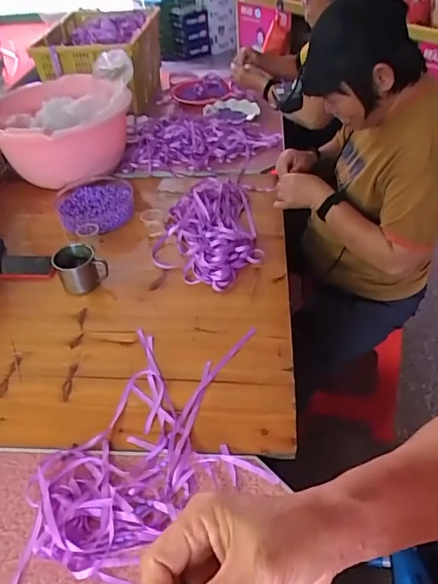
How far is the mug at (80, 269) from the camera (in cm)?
102.8
